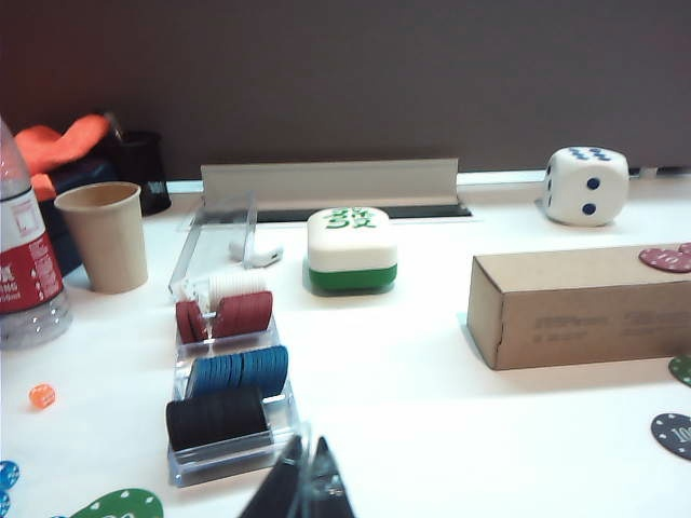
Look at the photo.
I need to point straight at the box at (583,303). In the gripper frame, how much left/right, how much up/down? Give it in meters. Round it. 0.17 metres to the right, then 0.12 metres down
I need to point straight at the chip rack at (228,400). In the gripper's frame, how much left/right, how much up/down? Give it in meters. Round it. 0.07 metres to the left, then 0.13 metres down
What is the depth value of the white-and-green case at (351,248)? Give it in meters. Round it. 0.45 metres
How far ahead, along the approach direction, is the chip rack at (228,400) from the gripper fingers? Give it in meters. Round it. 0.15 metres
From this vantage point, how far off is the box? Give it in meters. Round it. 0.35 metres
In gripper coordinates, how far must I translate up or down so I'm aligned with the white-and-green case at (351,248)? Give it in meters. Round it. 0.13 metres down
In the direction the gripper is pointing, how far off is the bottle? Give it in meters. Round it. 0.26 metres
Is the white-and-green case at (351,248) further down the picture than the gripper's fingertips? no
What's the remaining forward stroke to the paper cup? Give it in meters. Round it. 0.34 metres
